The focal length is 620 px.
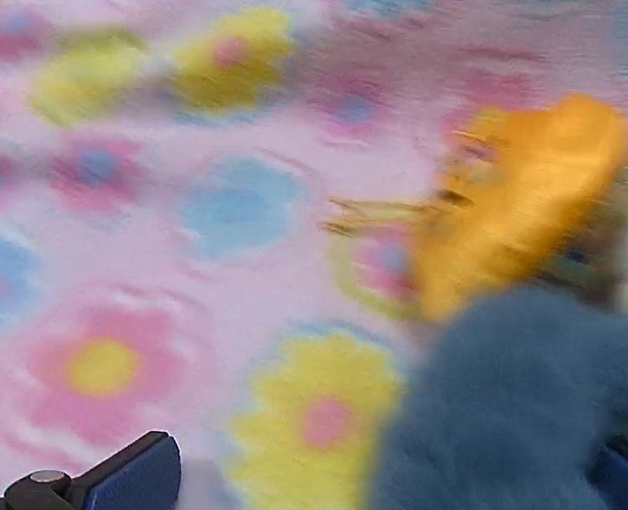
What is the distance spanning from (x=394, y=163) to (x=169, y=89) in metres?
0.099

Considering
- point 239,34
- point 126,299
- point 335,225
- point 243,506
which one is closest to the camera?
point 243,506

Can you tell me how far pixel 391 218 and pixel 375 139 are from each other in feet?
0.143

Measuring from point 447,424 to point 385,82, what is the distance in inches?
6.72

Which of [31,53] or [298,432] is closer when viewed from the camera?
[298,432]

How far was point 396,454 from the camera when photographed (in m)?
0.116

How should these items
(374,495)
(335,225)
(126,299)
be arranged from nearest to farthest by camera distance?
1. (374,495)
2. (126,299)
3. (335,225)

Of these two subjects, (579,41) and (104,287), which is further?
(579,41)

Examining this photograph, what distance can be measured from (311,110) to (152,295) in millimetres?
105

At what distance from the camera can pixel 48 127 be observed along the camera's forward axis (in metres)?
0.237

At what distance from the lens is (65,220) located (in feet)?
0.714

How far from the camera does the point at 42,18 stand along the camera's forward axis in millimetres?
264

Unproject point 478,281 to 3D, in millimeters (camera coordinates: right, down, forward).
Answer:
(38, 6, 139)

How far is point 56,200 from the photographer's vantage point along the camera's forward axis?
221 millimetres

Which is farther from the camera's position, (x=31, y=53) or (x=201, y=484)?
(x=31, y=53)

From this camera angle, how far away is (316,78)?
0.249m

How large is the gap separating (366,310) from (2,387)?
11.4cm

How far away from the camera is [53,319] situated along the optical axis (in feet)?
0.610

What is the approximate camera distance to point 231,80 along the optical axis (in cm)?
24.8

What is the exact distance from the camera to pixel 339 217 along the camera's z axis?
0.722 feet

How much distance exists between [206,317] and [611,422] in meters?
0.121

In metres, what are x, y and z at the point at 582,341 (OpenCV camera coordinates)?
(0.055, 0.018, 0.118)

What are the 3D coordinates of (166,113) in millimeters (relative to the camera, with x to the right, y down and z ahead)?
(-62, -59, 248)
